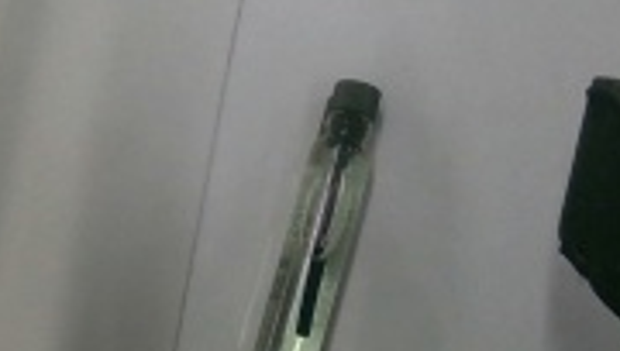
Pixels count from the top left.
The spot at pixel x=232, y=22 — depth? Roughly is fine.

137 millimeters

What's the camera's distance to the spot at pixel x=167, y=91? Roughly is fine.

134 millimeters

Where along the depth axis is the spot at pixel x=229, y=125, counting from the camera? Roughly is fine.

133 millimeters

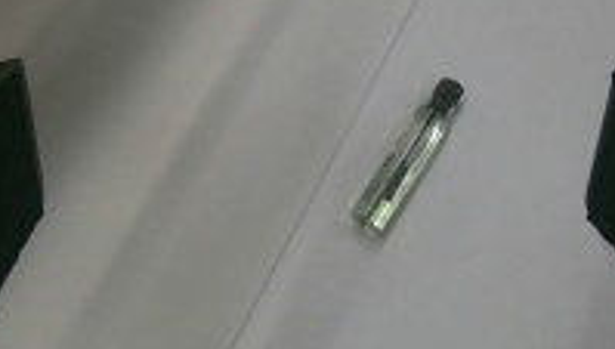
The spot at pixel x=94, y=298 — depth? Roughly is fine.

191 millimeters

What's the camera's distance to the spot at pixel x=344, y=223? Roughly is fine.

196 millimeters

Where along the depth axis is the spot at pixel x=91, y=118, counting from the camera? Roughly is fine.

215 millimeters

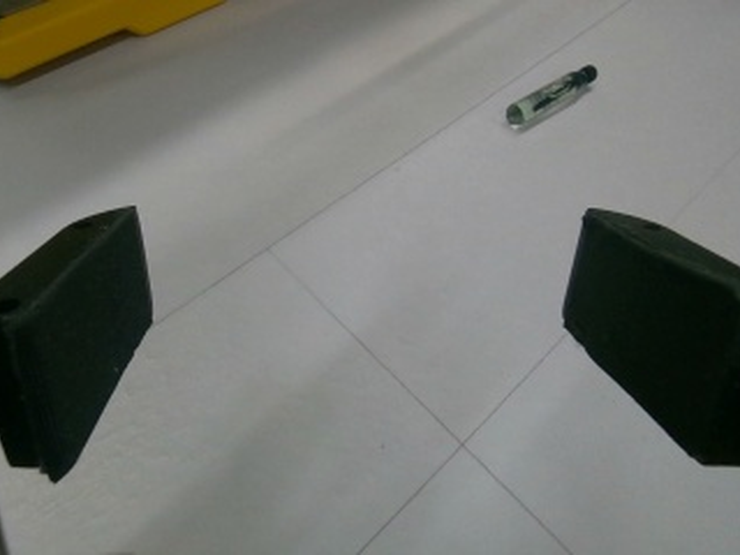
The spot at pixel x=489, y=472 — depth? Roughly is fine.

147 millimeters

What's the camera's distance to the spot at pixel x=114, y=232? Roughly is fine.

83 millimeters

Where along the depth axis is the tube @ x=551, y=95, counting from the camera? Roughly is fine.

230 millimeters

